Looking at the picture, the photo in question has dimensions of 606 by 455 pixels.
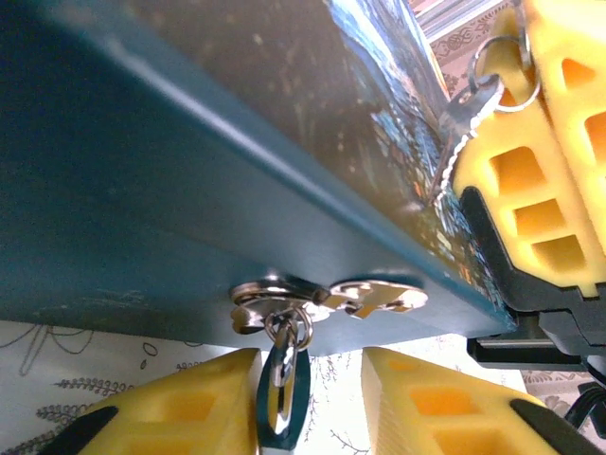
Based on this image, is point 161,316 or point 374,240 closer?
point 374,240

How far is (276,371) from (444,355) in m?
0.239

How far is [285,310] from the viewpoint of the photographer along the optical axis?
0.073m

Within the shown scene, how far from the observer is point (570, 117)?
7.1 centimetres

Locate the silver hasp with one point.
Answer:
(327,297)

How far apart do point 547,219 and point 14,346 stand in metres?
0.117

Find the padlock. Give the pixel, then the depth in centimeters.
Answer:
[282,384], 7.5 centimeters

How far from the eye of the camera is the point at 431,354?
0.834ft

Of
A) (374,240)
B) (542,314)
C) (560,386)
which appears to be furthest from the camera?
(560,386)

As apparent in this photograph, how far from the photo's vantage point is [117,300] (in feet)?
0.227

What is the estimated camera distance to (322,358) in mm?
150

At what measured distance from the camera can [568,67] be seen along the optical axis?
69mm

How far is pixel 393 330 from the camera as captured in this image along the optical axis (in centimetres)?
11.3

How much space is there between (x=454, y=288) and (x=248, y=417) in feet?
0.157

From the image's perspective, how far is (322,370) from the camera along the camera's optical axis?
148 mm

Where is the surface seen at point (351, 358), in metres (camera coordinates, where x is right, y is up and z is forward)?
(0.021, -0.060, 0.169)

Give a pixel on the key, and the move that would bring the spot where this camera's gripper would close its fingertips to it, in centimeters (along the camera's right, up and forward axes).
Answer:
[464, 108], offset (2.9, 5.8, -2.2)

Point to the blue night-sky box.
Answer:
(190,161)

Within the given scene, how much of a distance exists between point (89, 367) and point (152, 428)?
3.2 cm

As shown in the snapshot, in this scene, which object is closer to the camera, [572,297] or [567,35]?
[567,35]

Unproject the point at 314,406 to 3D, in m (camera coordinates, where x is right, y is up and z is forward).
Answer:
(0.003, -0.066, 0.137)
